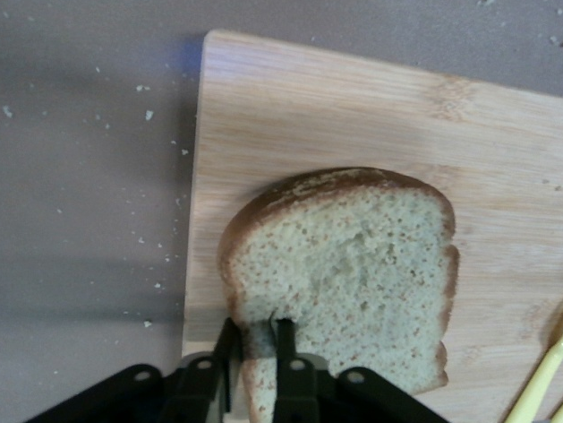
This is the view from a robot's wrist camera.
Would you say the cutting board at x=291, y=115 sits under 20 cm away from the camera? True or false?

True.

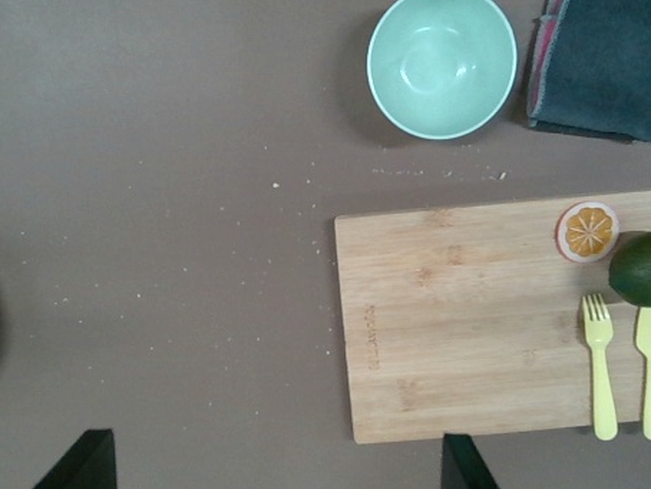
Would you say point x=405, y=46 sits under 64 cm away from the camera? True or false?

True.

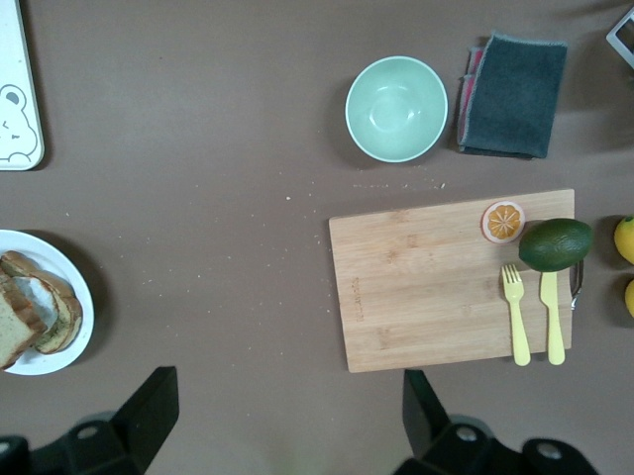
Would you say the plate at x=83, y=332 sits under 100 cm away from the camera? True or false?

True.

